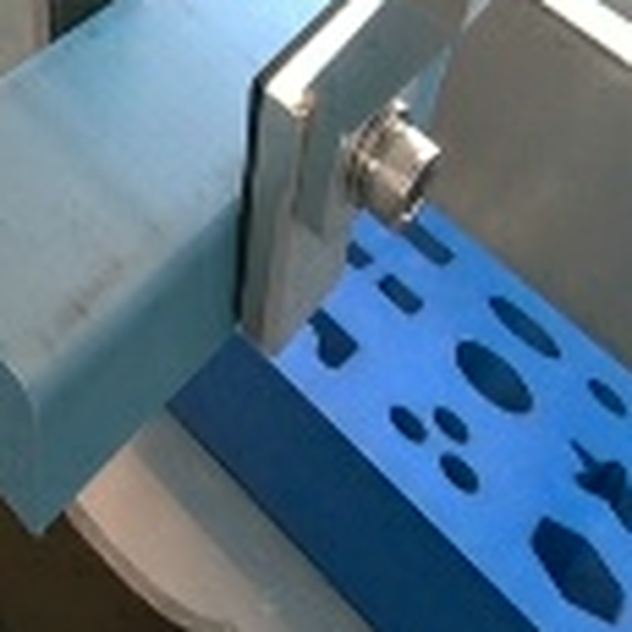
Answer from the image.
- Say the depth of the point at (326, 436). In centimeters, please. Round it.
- 37 cm
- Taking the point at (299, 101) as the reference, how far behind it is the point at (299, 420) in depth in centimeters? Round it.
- 26 cm
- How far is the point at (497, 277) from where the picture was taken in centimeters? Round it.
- 54 cm
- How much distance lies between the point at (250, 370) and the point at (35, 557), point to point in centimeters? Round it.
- 14 cm
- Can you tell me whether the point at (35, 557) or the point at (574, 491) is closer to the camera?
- The point at (35, 557)
